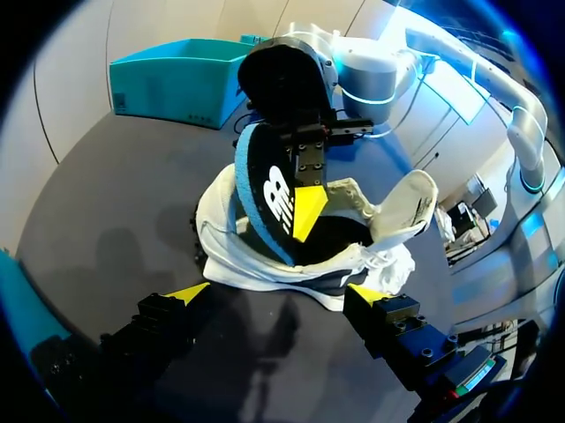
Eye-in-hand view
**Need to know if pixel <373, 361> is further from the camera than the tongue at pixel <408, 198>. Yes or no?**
Yes

